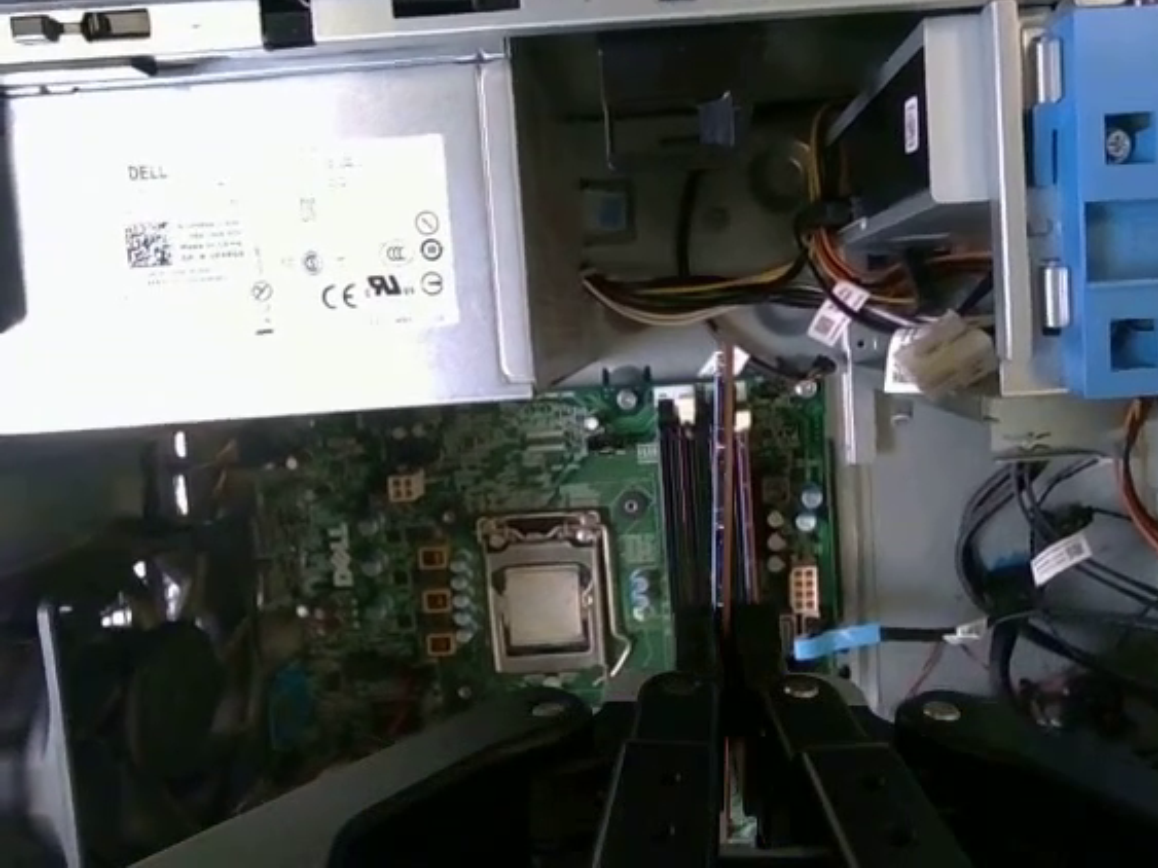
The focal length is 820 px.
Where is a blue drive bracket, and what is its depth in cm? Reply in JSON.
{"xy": [1152, 190], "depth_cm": 16.9}
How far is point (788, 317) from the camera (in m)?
0.338
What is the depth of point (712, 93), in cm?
18.2
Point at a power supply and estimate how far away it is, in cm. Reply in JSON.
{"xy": [247, 241], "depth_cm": 18.3}
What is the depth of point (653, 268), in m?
0.333
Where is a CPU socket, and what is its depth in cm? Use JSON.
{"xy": [546, 605], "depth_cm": 33.1}
